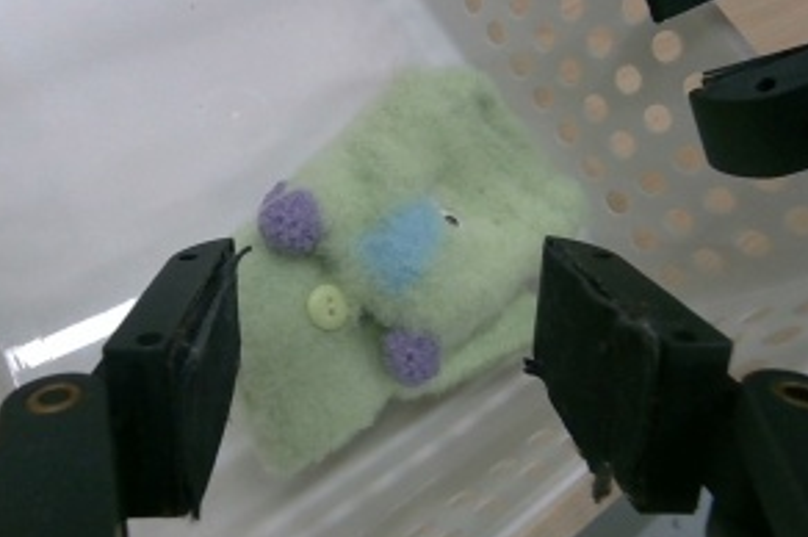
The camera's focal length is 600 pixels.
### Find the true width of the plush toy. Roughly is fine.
7 centimetres

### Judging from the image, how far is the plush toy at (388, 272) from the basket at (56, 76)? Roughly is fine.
Best guess: 13 centimetres.

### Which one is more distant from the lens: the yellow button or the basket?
I'd go with the basket.

